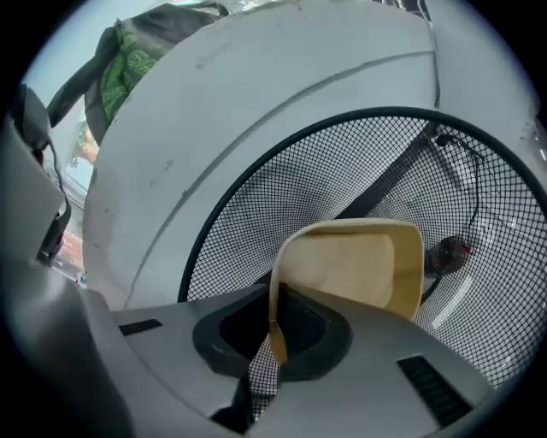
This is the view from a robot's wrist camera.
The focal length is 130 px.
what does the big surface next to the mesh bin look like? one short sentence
It's a plain, pale surface with a curved edge and a few scuff marks.
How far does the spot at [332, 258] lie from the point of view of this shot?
118 mm.
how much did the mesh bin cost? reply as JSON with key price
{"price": "can't tell from the photo"}
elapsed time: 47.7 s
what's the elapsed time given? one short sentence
The elapsed time is 47.7 s.
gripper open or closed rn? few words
closed on the tan container's edge
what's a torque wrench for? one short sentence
It tightens a bolt or nut to a set torque.
